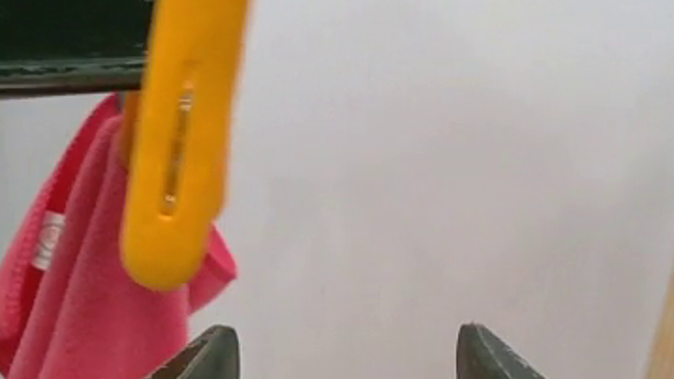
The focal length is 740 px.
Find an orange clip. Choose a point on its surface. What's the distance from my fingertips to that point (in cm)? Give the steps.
Where the fingertips would meet: pixel (347, 344), depth ≈ 14.9 cm
Orange clip: pixel (181, 117), depth ≈ 12.3 cm
Ahead = object depth − fingertip depth = 12.3 − 14.9 = -2.6 cm
Right of the fingertips ≈ -2.7 cm
Down from the fingertips ≈ -4.1 cm
Total distance = √(ahead² + right² + down²) = √((-2.6)² + (-2.7)² + (-4.1)²) = 5.6 cm
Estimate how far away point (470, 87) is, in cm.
57.5
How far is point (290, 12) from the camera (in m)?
0.627
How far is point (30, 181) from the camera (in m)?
0.760
